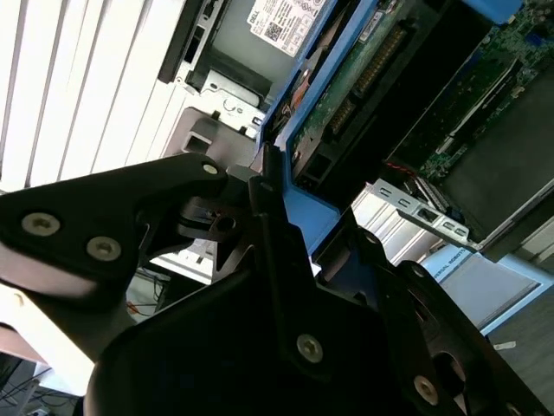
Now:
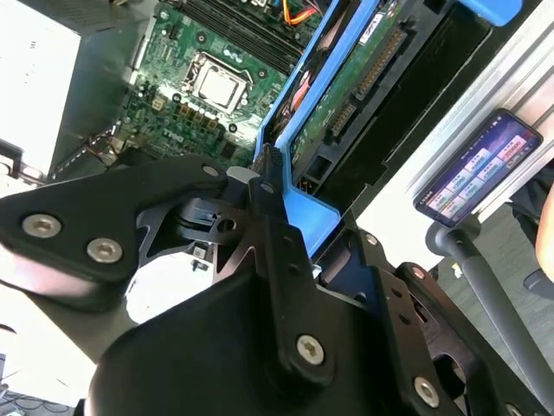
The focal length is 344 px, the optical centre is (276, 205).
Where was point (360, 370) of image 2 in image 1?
on the gripper
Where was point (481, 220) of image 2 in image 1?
out of view
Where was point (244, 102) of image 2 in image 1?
hidden
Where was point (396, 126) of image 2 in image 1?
moved
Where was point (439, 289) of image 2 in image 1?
on the gripper
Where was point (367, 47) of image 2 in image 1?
moved
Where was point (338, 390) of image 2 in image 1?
on the gripper
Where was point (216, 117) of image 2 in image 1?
hidden
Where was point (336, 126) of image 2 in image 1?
moved
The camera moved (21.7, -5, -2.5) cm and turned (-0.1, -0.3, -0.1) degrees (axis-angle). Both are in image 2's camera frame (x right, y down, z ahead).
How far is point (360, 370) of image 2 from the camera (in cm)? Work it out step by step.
In image 1: it moves with the camera, so can't triangulate
Depth by eye ≈ 7.2 cm
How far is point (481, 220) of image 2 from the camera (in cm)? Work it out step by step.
In image 1: out of view, so can't triangulate
Depth by eye ≈ 51.6 cm
